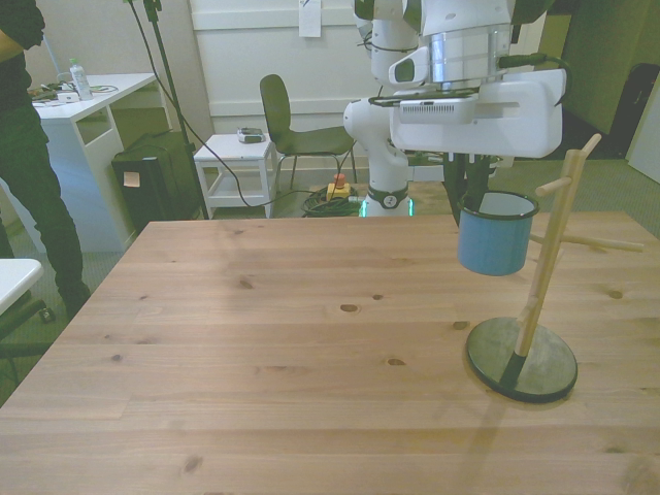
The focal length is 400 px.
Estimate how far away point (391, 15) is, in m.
0.819
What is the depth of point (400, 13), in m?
0.811
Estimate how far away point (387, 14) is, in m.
0.816
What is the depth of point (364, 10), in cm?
80.8
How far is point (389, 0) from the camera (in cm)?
78.5
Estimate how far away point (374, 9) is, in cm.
80.4
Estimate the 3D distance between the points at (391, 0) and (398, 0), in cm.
1.4
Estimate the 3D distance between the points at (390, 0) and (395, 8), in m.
0.020
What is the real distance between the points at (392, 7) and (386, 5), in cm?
1.3
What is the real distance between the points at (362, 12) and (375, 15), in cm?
2.9
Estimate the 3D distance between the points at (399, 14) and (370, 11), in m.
0.059
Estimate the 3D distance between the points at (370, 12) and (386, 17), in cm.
3.6
